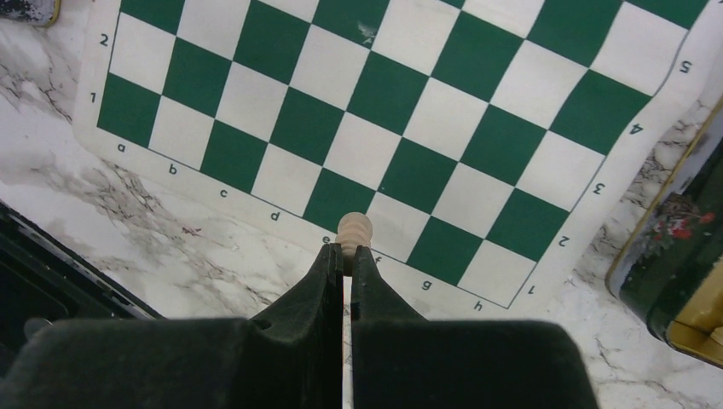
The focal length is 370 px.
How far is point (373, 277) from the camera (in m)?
0.106
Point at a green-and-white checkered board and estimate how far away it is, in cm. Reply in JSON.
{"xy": [432, 114], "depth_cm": 21.5}
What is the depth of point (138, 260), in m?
0.268
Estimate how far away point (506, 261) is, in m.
0.235
